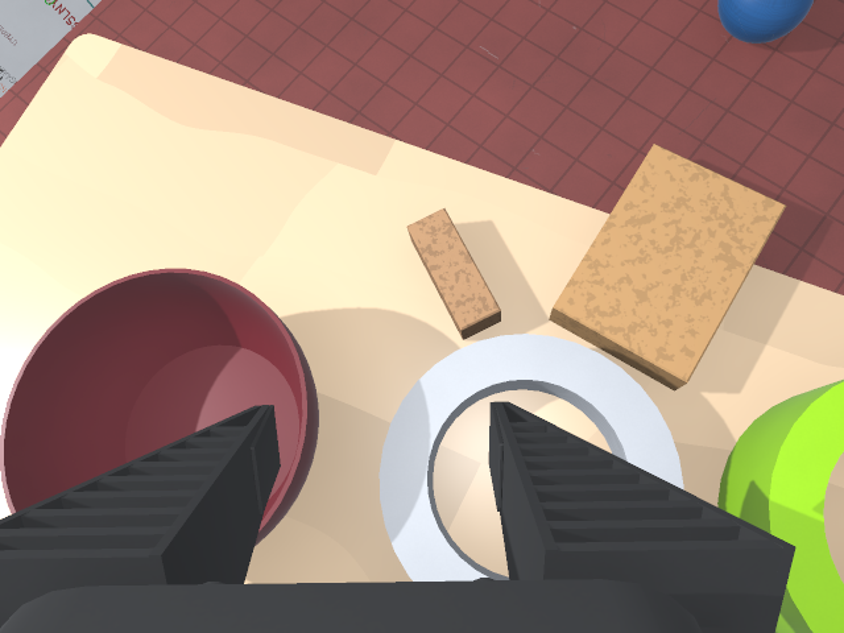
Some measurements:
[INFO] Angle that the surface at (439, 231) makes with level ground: 0 degrees
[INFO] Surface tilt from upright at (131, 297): 6 degrees
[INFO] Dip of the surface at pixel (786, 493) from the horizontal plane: 0 degrees
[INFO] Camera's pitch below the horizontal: 73 degrees
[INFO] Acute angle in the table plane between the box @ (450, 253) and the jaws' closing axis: 65 degrees
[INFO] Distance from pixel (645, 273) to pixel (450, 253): 81 mm
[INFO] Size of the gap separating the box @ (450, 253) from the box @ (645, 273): 21 mm
